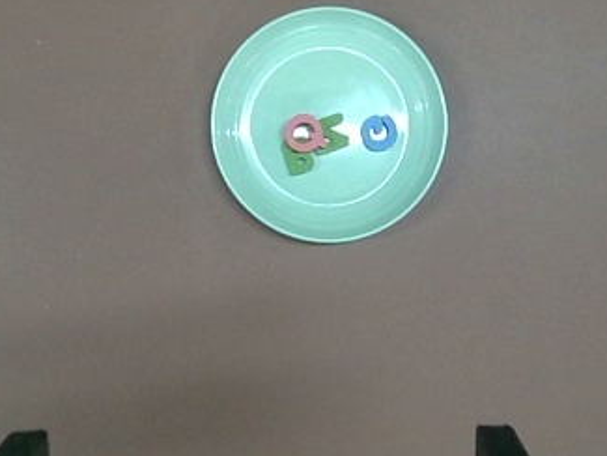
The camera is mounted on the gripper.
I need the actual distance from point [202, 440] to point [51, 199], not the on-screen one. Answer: 9.7 in
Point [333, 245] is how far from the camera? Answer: 24.6 in
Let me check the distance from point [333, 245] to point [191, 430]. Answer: 7.9 in
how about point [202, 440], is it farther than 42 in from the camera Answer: no
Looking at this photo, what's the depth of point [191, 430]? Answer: 25.0 in
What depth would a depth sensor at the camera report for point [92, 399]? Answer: 25.0 in
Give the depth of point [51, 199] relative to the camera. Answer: 24.8 in
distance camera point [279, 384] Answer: 24.8 in
